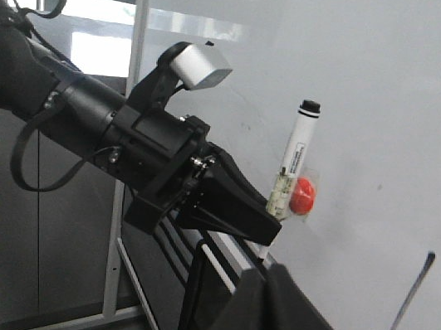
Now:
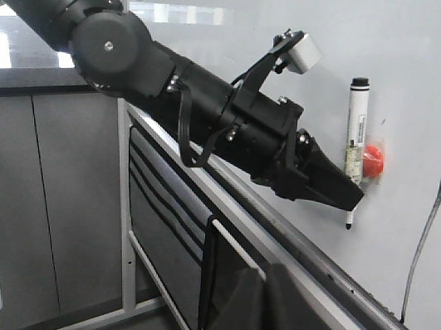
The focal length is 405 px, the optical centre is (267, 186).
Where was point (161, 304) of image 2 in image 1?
[140, 313]
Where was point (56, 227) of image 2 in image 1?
[44, 227]
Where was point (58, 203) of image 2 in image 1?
[49, 204]
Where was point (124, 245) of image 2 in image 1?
[111, 252]
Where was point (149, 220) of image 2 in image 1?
[138, 231]
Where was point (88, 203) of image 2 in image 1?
[79, 206]
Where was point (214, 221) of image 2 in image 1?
[203, 246]
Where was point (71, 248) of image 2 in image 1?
[57, 249]
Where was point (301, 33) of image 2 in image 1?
moved
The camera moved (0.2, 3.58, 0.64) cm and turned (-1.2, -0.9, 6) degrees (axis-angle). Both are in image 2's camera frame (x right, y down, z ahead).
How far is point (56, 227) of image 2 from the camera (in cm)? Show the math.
In image 1: (44, 227)
Lens distortion: small
Without the rotation = (44, 227) rotated by (1.2, 0.9, -6) degrees = (58, 241)
Parallax in y = 241 - 227 = 14 px
Pixels from centre = 241 - 186 = 55 px
Depth = (focal length * move down - pixels from centre * move ahead) / parallax = (405 * 3.58 - 55 * 0.64) / 14 = (1449.9 - 35.2) / 14 = 1414.7 / 14 = 101.0 cm
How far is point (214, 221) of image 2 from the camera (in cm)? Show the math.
In image 1: (203, 246)
Lens distortion: small
Without the rotation = (203, 246) rotated by (1.2, 0.9, -6) degrees = (216, 243)
Parallax in y = 243 - 221 = 22 px
Pixels from centre = 243 - 186 = 57 px
Depth = (focal length * move down - pixels from centre * move ahead) / parallax = (405 * 3.58 - 57 * 0.64) / 22 = (1449.9 - 36.48) / 22 = 1413.42 / 22 = 64.2 cm
